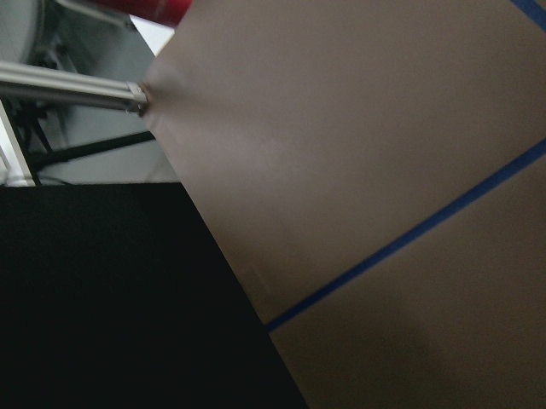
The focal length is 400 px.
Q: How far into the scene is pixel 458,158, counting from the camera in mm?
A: 334
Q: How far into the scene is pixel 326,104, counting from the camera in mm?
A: 399
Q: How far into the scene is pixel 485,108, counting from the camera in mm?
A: 319
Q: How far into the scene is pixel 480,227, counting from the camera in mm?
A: 328
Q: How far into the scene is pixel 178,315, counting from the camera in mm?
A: 448
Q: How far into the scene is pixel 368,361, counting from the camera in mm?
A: 395
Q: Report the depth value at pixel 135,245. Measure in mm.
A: 475
